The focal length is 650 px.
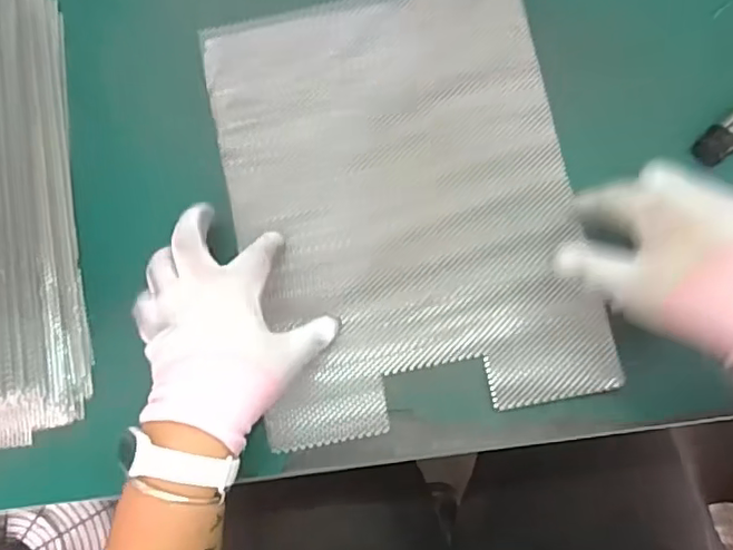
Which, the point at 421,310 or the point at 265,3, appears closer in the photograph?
the point at 421,310

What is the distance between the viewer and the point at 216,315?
41.7 cm

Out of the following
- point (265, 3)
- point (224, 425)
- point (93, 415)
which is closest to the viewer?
point (224, 425)

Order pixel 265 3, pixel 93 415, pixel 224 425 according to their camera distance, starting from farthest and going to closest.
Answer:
pixel 93 415 > pixel 265 3 > pixel 224 425

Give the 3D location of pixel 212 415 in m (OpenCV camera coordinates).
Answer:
(-0.090, 0.085, 0.375)

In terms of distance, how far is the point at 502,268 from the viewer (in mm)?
479

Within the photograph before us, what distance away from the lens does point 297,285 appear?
481 millimetres

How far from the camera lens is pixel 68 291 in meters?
0.483

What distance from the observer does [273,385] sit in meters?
0.399

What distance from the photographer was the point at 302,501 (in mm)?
624

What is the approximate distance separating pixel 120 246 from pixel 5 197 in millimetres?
90

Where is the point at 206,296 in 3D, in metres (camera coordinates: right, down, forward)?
(-0.104, 0.017, 0.424)

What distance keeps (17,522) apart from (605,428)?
32.68 inches

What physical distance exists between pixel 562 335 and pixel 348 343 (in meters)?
0.152

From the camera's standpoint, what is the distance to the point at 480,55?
518 millimetres

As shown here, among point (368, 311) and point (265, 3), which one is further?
point (265, 3)

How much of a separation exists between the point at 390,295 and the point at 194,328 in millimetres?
147

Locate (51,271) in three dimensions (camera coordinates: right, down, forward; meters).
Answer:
(-0.229, 0.000, 0.474)

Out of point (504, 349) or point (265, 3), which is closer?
point (504, 349)

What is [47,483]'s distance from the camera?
23.59 inches

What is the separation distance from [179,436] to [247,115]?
0.262 metres

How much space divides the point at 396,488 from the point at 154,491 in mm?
380

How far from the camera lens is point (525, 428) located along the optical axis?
1.490 ft
